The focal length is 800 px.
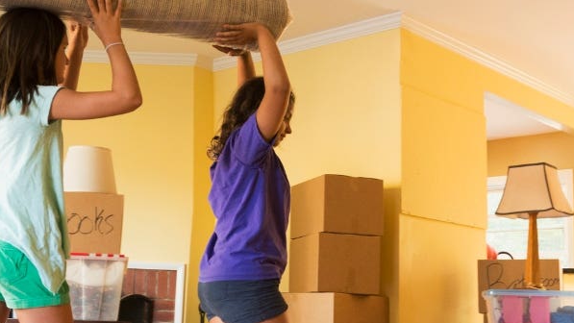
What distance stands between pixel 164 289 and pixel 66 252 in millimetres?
2965

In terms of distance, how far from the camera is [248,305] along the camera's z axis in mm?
1777

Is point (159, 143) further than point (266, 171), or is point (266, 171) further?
point (159, 143)

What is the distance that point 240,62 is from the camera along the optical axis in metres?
2.07

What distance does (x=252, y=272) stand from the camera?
180 centimetres

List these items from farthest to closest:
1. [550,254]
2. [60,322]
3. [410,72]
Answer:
[550,254] > [410,72] > [60,322]

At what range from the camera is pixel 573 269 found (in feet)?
17.4

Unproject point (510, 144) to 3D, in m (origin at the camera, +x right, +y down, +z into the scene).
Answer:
(1.84, -0.13, 6.80)

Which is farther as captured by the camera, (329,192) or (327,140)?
(327,140)

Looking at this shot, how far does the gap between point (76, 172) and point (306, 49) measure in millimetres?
1615

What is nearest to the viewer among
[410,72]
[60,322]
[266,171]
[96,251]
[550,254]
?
[60,322]

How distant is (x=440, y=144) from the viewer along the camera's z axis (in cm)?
439

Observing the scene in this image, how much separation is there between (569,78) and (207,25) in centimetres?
407

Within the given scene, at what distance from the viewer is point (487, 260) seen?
13.7 ft

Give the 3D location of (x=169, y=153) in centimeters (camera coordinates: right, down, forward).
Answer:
(-69, -5, 469)

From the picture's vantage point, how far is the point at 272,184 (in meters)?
1.89

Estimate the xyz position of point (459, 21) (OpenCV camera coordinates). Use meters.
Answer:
(0.90, -0.73, 4.37)

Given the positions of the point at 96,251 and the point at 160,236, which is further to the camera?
the point at 160,236

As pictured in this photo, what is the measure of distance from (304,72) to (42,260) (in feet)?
10.6

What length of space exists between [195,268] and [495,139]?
3.33 meters

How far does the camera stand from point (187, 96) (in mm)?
4780

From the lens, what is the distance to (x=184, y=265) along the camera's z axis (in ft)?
14.8

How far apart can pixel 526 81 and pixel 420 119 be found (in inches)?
53.4
